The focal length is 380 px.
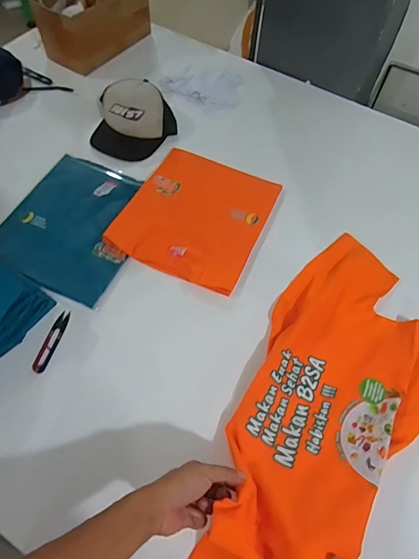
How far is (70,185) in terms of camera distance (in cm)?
86.8

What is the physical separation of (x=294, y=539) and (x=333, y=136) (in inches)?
36.27

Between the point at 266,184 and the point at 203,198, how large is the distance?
0.155m

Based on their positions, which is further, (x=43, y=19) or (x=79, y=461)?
(x=43, y=19)

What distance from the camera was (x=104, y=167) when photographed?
917 millimetres

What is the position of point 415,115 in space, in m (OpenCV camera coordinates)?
(0.608, -0.484, 1.134)

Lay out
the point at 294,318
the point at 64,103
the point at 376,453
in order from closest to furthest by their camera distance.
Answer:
the point at 376,453 → the point at 294,318 → the point at 64,103

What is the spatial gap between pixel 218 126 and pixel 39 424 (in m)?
0.798

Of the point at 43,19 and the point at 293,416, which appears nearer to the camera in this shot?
the point at 293,416

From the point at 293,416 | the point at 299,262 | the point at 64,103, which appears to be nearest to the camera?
the point at 293,416

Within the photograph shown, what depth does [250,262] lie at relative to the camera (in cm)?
79.2

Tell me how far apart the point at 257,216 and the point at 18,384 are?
55.9 cm

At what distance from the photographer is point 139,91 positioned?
914mm

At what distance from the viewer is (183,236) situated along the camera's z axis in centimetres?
80.4

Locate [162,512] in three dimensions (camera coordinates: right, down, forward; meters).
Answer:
(-0.056, 0.276, 0.455)

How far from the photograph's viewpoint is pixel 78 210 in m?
0.828

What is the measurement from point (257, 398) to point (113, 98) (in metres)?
0.770

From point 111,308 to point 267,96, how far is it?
0.729 metres

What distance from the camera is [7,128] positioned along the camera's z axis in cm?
97.3

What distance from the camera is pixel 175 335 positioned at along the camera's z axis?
0.718 m

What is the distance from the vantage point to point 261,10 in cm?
101.8

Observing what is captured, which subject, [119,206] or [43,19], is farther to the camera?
[43,19]

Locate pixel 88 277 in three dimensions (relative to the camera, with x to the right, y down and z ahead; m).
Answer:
(-0.236, -0.003, 0.753)
